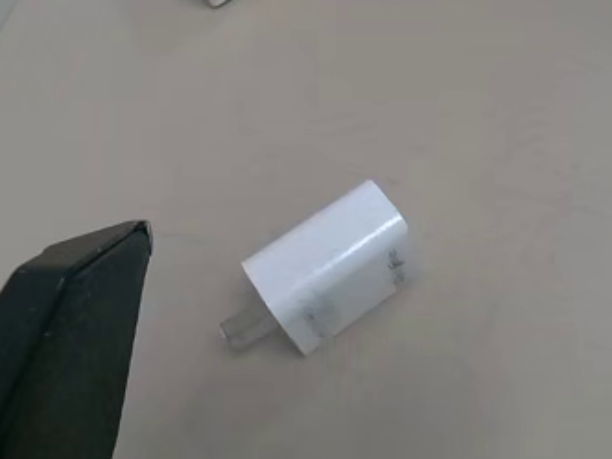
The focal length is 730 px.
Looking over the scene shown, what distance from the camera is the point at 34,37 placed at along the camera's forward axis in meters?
0.340

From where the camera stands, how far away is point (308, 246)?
8.22 inches

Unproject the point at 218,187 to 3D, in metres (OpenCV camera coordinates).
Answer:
(-0.032, -0.016, 0.270)

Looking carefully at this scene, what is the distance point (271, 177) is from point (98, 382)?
187 millimetres

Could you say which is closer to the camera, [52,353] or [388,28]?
[52,353]

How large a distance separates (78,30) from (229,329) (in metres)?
0.177

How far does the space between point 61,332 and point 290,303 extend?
0.137 meters

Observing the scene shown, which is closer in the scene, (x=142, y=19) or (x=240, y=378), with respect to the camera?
(x=240, y=378)

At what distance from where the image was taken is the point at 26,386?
0.210ft

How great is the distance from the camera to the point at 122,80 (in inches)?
12.24

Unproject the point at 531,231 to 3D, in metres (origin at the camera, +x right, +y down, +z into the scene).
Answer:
(0.071, 0.000, 0.228)

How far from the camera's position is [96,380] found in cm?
8.1

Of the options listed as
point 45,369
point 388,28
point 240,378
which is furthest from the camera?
point 388,28

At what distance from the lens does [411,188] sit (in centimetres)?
24.7

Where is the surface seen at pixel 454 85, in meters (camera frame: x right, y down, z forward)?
(0.054, -0.052, 0.261)

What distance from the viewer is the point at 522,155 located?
0.241 meters

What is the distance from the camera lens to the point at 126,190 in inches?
11.10

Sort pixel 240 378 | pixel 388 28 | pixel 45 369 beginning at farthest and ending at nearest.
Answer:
pixel 388 28, pixel 240 378, pixel 45 369

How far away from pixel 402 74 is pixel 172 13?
0.115 m

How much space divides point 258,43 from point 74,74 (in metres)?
0.086

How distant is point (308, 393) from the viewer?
222 millimetres

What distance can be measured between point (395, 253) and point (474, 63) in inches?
3.58
